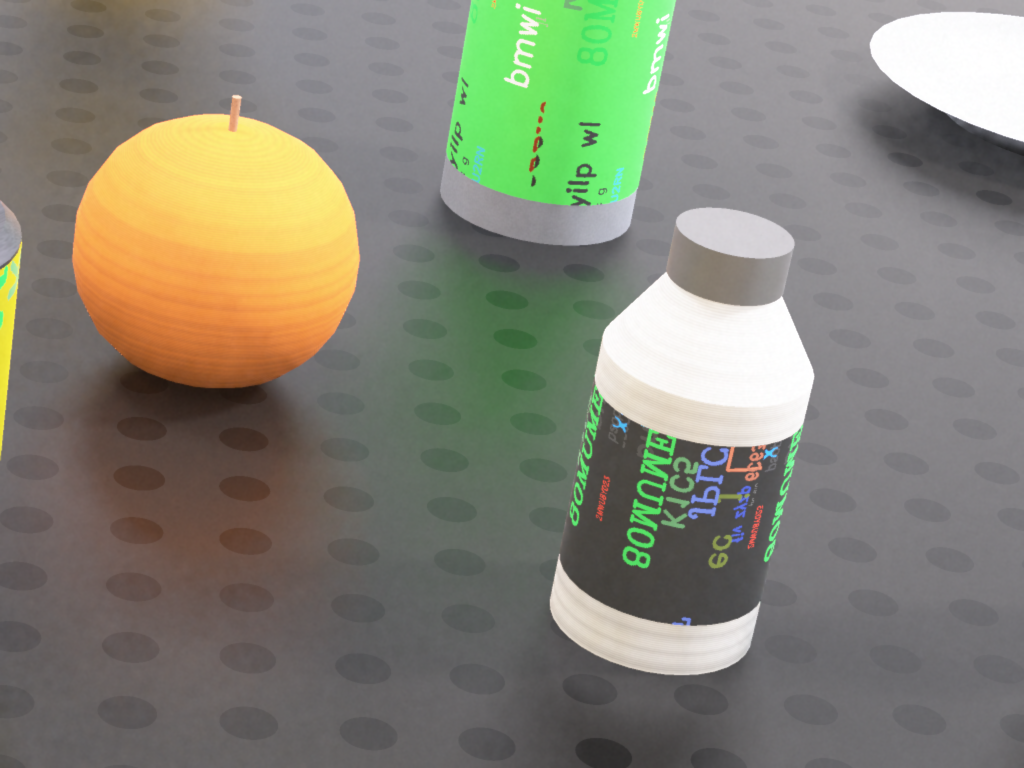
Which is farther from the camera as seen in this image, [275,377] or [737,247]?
[275,377]

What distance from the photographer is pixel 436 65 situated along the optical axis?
1.111 m

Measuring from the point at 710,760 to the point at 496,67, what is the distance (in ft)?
1.072

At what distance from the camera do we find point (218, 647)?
706mm

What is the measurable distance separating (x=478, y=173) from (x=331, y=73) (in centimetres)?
13.8

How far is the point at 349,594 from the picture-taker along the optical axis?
0.740 meters

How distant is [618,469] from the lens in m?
0.713

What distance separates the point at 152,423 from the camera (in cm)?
80.6

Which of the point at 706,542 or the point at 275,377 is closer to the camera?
the point at 706,542

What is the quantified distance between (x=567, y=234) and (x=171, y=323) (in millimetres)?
214

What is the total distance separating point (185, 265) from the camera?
78.5cm

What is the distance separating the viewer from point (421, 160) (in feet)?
3.345

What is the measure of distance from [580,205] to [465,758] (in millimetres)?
325

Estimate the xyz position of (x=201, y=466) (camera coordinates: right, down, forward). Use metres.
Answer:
(-0.086, 0.023, 0.788)

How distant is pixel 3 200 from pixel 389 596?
10.08 inches

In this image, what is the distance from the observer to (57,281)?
0.879m

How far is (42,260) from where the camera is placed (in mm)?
891

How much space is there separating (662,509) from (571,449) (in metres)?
0.128

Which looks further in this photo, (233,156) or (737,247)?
(233,156)

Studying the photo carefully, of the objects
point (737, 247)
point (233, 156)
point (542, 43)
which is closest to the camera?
point (737, 247)

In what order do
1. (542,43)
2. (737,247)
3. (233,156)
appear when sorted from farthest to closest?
(542,43), (233,156), (737,247)

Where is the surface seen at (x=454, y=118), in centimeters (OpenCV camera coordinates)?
(-2.0, -9.1, 97.9)

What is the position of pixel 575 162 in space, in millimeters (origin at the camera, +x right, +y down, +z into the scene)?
(21, -75, 957)
